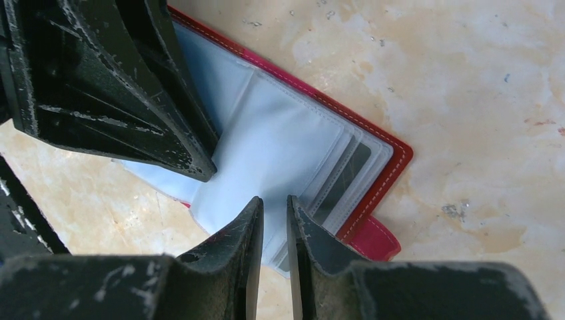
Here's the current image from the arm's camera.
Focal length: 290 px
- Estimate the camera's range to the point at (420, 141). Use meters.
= 0.140
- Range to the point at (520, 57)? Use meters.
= 0.121
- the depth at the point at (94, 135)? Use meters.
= 0.138
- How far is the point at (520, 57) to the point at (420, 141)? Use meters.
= 0.052
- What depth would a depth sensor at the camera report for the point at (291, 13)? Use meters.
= 0.143
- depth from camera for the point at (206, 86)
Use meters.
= 0.157
